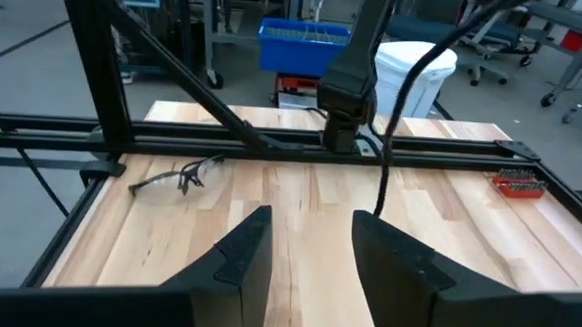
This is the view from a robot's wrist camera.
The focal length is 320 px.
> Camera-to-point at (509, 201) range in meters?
0.52 metres
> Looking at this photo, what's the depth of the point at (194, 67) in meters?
2.46 metres
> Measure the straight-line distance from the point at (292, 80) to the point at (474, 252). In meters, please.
1.77 metres
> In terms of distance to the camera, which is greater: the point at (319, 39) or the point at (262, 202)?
the point at (319, 39)
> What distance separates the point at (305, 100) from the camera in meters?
2.08 metres
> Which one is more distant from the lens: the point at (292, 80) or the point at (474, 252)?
the point at (292, 80)
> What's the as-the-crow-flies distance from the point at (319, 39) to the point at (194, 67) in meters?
1.10 metres
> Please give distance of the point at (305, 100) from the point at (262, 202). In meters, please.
1.70 metres
